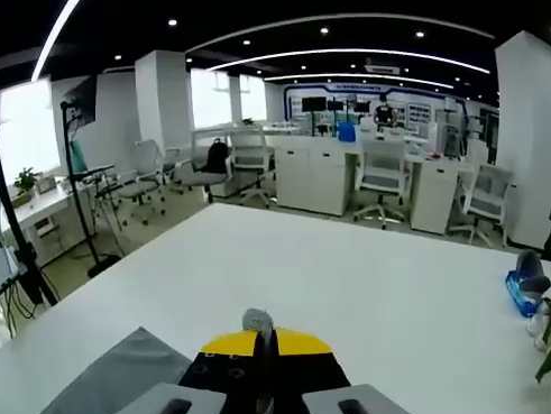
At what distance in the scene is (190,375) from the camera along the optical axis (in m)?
0.06

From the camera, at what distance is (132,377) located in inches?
10.82

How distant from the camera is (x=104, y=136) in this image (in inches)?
139.05

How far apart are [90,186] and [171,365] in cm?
197.8

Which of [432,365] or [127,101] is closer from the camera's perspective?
[432,365]

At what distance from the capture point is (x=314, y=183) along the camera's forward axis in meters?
2.55

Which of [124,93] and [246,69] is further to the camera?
[246,69]

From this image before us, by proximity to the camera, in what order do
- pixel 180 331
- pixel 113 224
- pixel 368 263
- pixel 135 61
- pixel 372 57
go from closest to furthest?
pixel 180 331
pixel 368 263
pixel 113 224
pixel 135 61
pixel 372 57

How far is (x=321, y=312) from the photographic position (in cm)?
44.5

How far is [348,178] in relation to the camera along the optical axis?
2552 mm

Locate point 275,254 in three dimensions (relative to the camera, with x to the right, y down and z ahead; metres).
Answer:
(0.001, 0.130, 0.651)

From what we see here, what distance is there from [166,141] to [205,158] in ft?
5.42

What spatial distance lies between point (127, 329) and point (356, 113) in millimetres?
5790

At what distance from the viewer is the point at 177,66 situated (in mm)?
3681

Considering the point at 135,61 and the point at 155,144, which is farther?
the point at 135,61

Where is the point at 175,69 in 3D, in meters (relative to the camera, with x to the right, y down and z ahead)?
(-1.815, -2.650, 3.654)

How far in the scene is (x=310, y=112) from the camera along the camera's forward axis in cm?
521.3

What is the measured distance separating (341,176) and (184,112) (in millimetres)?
3298

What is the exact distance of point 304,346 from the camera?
0.289 feet

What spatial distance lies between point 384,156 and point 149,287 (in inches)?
89.45

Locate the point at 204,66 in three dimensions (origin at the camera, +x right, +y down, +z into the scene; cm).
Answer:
(-165.5, -348.1, 492.2)

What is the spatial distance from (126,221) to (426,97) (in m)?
7.41

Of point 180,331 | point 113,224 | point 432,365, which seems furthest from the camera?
point 113,224
